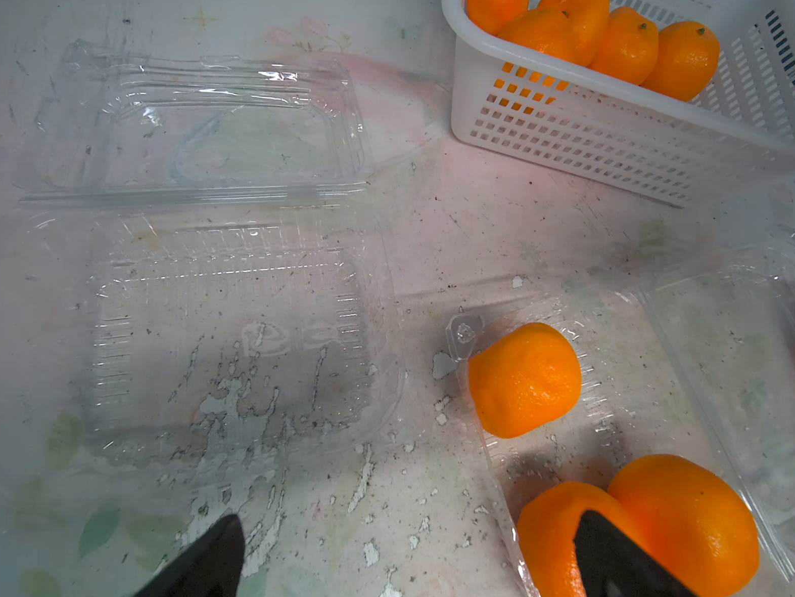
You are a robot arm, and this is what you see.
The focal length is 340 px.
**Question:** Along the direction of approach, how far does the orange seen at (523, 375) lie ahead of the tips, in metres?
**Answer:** 0.101 m

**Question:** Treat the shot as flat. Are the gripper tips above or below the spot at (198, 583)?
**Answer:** above

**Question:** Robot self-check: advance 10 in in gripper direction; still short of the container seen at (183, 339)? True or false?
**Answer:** false

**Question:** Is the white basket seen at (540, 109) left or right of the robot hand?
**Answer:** right

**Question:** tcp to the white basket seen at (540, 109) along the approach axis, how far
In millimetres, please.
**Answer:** 255 mm

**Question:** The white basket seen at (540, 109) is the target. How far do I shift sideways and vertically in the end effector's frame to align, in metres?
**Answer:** right 0.106 m, up 0.108 m

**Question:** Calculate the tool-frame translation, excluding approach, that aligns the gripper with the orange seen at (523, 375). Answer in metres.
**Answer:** right 0.066 m, down 0.027 m

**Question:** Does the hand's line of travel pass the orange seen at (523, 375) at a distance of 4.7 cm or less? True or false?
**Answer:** false

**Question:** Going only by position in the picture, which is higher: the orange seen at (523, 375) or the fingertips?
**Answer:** the orange seen at (523, 375)

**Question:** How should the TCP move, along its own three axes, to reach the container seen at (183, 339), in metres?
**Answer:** left 0.152 m, down 0.024 m, forward 0.137 m

